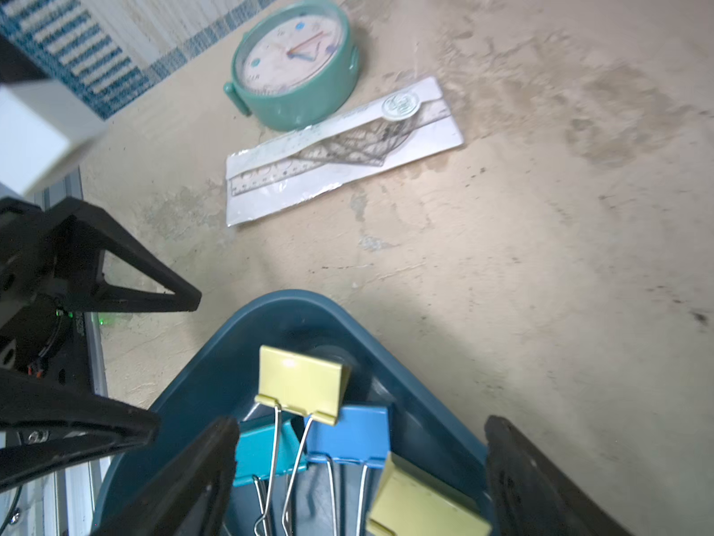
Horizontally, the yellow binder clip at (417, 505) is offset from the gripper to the right.
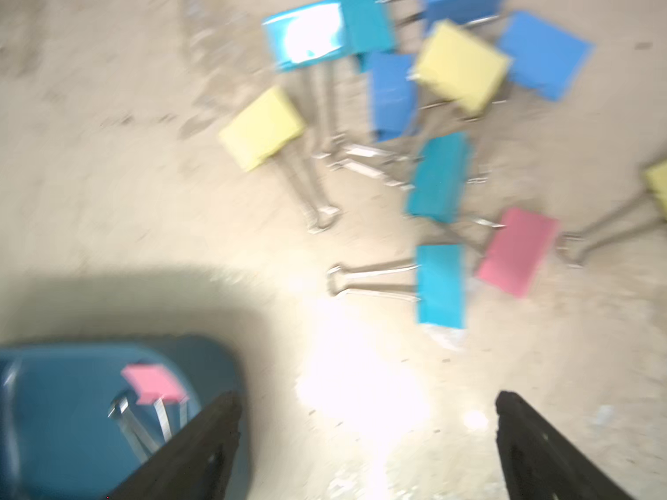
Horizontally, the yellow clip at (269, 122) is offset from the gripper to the left.
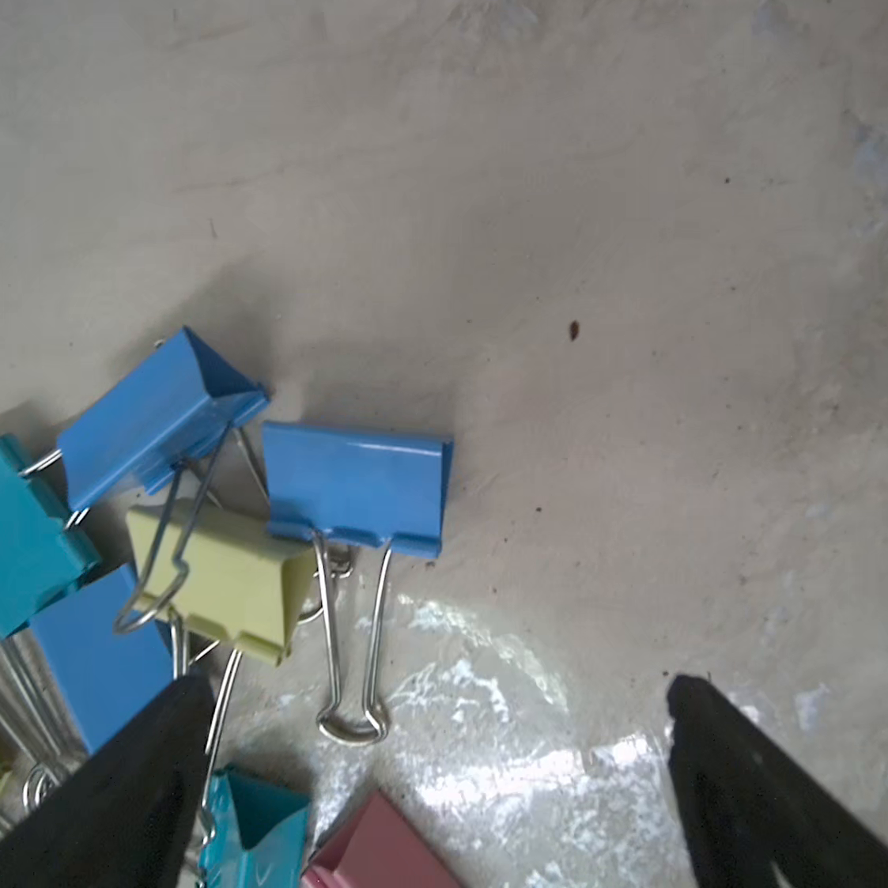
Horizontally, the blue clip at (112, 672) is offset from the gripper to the left.
